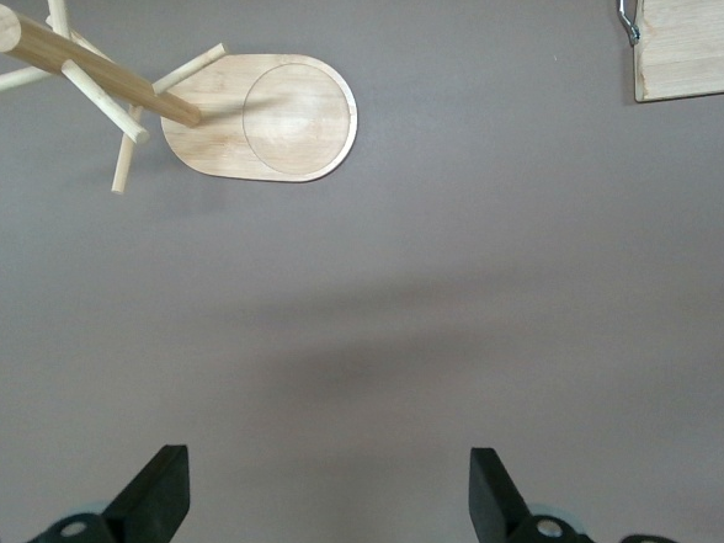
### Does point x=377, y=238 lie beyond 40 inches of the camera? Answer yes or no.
No.

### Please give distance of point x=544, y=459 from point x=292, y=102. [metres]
0.532 metres.

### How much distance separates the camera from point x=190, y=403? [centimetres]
59.2 centimetres.

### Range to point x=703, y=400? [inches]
23.2 inches.

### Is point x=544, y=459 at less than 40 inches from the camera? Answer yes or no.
Yes.

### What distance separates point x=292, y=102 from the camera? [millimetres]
526 millimetres.

